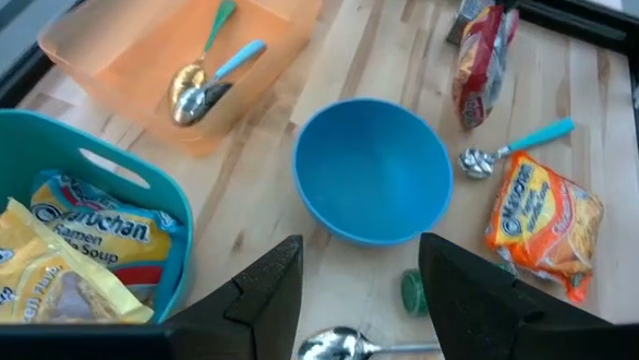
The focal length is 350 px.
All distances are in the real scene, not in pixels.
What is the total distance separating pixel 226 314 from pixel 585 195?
1.441 feet

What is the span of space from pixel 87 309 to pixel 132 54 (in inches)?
12.30

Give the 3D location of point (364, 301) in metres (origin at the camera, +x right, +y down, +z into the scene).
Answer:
(0.044, 0.118, 0.338)

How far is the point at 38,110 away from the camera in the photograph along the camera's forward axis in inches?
15.13

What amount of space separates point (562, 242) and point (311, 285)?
0.253 meters

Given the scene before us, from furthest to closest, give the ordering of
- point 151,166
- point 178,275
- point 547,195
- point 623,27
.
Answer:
point 623,27
point 547,195
point 178,275
point 151,166

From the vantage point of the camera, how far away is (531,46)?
20.73 inches

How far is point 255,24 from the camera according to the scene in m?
0.477

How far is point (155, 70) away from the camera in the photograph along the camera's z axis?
426 mm

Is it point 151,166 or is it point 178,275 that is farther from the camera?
point 178,275

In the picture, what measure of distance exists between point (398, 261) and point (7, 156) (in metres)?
0.342

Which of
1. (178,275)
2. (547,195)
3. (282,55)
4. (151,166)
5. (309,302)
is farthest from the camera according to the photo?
(282,55)

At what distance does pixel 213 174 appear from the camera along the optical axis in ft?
1.238

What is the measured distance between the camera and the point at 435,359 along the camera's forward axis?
321mm

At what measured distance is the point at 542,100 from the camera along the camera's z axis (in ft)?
1.572

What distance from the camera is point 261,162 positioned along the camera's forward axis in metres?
0.390

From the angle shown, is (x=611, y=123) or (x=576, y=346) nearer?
(x=576, y=346)

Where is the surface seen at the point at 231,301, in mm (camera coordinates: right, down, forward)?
(-16, 22, 65)

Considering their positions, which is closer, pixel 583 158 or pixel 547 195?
pixel 547 195

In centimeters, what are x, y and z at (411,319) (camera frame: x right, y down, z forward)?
(8.9, 13.4, 33.5)

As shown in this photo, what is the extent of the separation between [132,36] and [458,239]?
449 millimetres

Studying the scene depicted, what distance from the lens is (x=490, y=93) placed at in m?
0.346

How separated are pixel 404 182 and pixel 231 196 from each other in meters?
0.182
